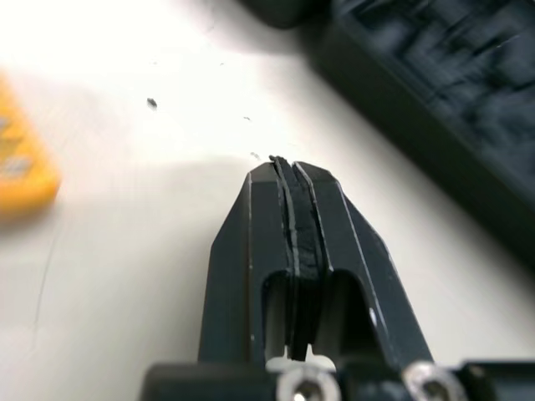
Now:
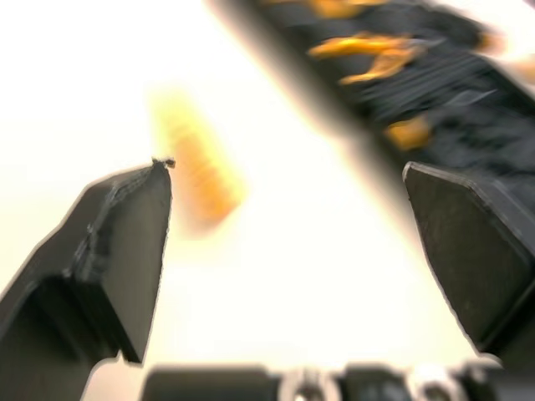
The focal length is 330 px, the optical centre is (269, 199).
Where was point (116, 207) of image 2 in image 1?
on the gripper
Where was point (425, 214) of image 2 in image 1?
on the gripper
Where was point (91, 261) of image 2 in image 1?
on the gripper
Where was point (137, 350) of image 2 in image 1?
on the gripper
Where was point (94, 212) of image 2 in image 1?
on the gripper
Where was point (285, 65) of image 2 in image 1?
out of view
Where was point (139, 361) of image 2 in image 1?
on the gripper
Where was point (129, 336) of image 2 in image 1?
on the gripper
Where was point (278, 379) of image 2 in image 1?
on the gripper
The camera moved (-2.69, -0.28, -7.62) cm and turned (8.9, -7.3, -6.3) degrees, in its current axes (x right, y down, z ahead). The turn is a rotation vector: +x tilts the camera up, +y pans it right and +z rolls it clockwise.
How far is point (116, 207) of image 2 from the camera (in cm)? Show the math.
In image 1: it moves with the camera, so can't triangulate
Estimated depth ≈ 6.3 cm
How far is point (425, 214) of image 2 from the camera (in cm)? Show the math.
In image 1: it moves with the camera, so can't triangulate
Estimated depth ≈ 9.0 cm
